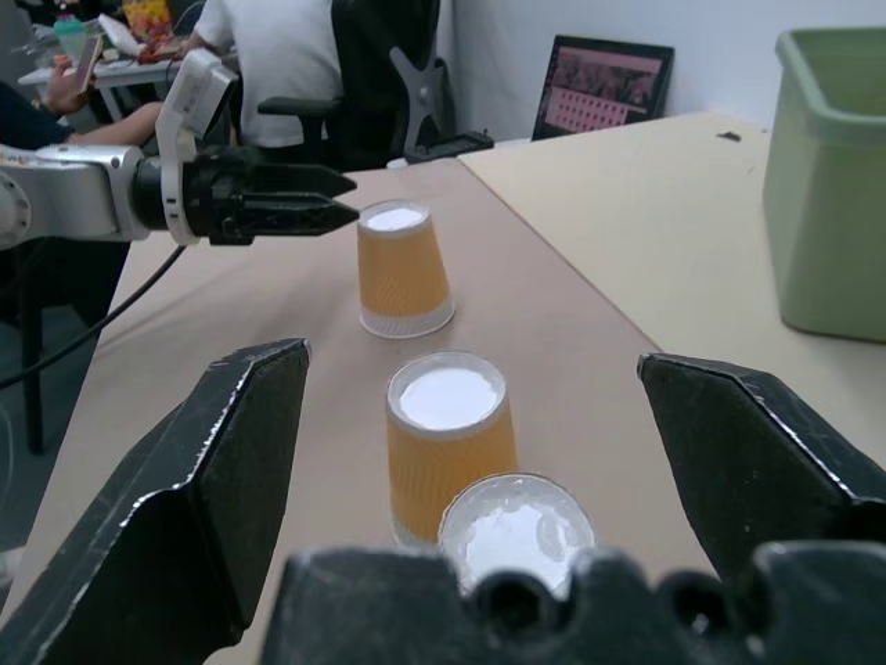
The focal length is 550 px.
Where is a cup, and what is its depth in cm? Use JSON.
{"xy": [407, 301], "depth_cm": 38.8}
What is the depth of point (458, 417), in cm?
23.2
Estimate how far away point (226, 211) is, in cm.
36.7
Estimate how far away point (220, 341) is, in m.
0.424
